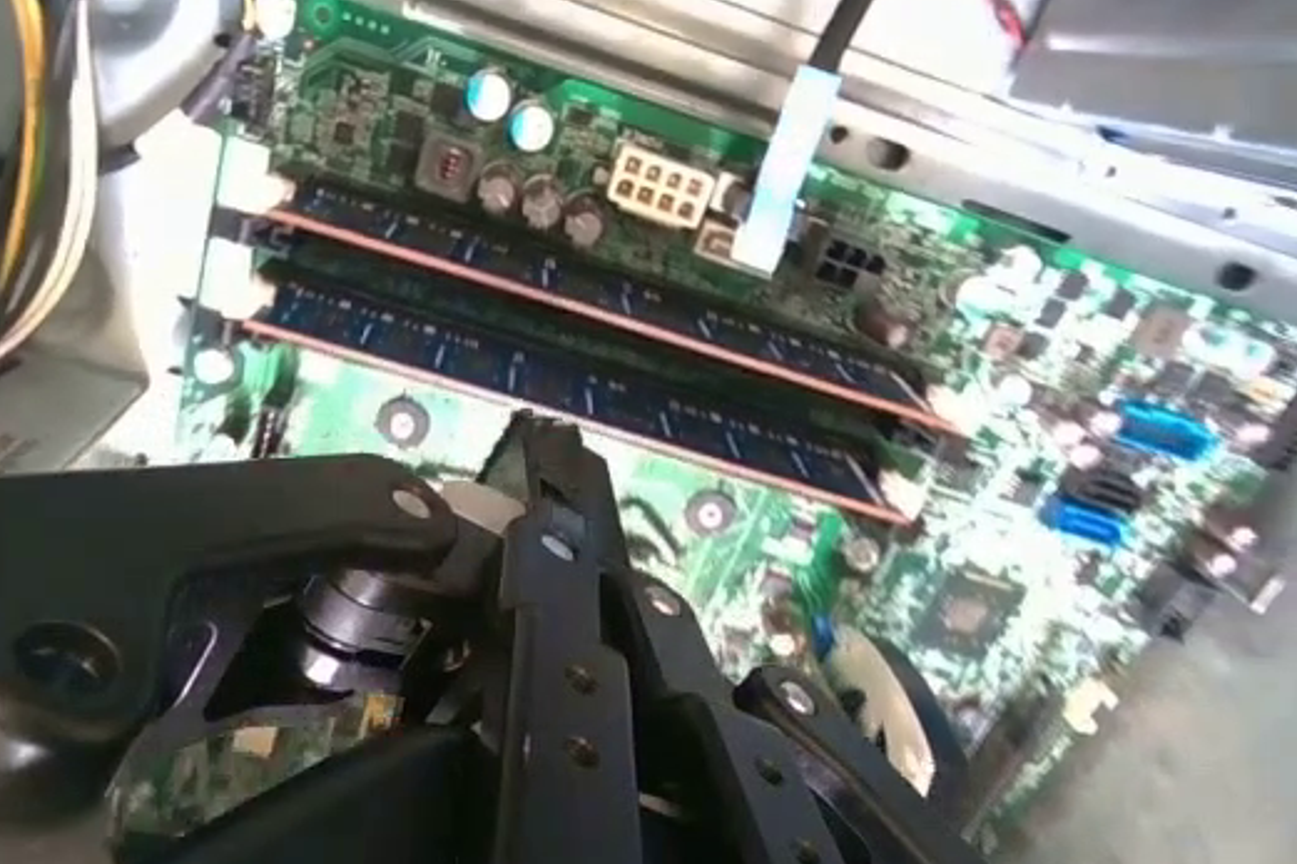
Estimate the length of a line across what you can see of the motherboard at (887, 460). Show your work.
Physical size ≈ 24.7 cm
Edge pixels: (218, 193), (1261, 610)
Size in pixels = √((1261 - 218)² + (610 - 193)²) = 1123 px
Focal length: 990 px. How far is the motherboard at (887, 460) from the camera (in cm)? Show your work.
Distance from the camera = focal length × physical size / size in pixels = 990 × 24.7 / 1123 = 21.8 cm
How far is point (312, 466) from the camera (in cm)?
10.7
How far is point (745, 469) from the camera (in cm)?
19.6
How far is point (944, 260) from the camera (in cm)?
20.4
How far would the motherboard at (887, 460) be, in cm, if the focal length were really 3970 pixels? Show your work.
Distance from the camera = focal length × physical size / size in pixels = 3970 × 24.7 / 1123 = 87.3 cm
